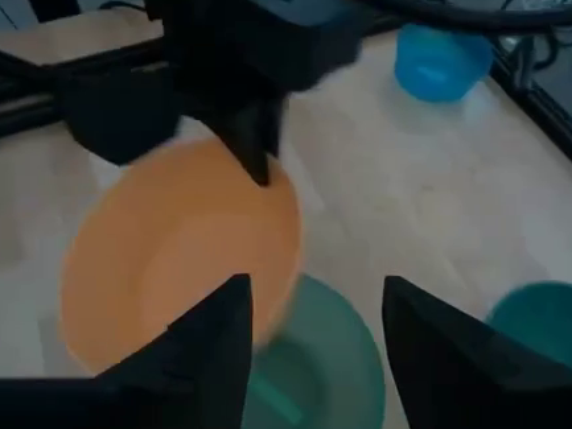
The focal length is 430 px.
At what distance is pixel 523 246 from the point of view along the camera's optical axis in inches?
18.06

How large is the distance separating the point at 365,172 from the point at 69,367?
1.166ft

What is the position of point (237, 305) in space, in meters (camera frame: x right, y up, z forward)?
(-0.010, -0.019, 0.088)

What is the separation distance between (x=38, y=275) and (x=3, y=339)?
0.210ft

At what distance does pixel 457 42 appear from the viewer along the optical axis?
0.564m

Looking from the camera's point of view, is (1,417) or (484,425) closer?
(1,417)

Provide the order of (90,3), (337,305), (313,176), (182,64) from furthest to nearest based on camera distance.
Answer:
1. (90,3)
2. (313,176)
3. (337,305)
4. (182,64)

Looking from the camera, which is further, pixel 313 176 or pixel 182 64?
pixel 313 176

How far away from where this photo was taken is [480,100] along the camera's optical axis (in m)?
0.566

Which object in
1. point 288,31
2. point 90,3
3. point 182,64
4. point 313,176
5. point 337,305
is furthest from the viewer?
point 90,3

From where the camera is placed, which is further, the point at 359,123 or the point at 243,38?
the point at 359,123

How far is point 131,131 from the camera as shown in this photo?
205 millimetres

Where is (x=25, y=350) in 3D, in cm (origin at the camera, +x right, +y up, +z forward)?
(-22.9, -11.9, 36.4)

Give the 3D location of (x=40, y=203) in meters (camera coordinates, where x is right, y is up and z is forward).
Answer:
(-0.257, 0.011, 0.438)

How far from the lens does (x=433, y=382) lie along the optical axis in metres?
0.076

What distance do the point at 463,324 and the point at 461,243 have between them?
16.02 inches

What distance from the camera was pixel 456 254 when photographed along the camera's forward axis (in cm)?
44.7

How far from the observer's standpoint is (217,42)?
21.9cm

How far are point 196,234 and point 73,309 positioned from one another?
0.094m

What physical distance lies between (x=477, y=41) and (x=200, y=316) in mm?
590

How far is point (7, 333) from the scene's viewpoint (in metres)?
0.370

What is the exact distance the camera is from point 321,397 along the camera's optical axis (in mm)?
365

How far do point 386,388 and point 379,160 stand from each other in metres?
0.251
